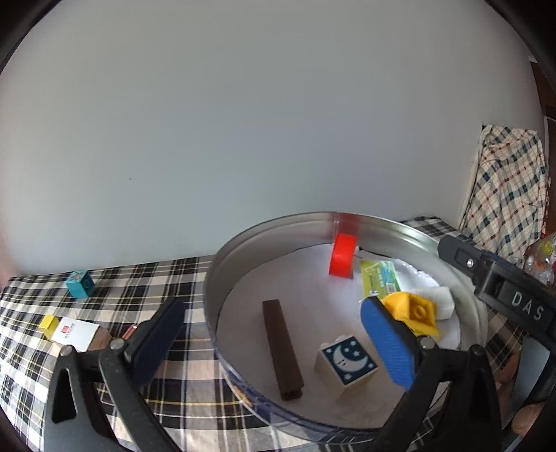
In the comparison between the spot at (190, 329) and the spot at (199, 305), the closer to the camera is the spot at (190, 329).
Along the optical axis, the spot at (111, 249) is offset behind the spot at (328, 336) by 10.8cm.
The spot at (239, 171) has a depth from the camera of 29.0cm.
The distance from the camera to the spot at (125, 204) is 26.8cm.
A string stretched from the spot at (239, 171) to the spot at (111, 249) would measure 25.7cm.
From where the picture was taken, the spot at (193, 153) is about 26.4cm away.
